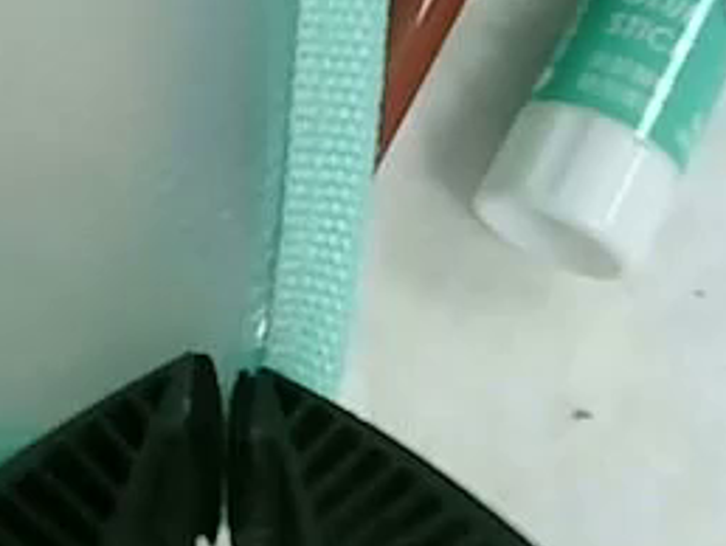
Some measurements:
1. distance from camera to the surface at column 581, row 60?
15.3 cm
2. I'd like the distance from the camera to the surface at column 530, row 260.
15.8 cm
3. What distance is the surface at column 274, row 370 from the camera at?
13.6 cm
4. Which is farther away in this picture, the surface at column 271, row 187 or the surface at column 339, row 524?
the surface at column 271, row 187
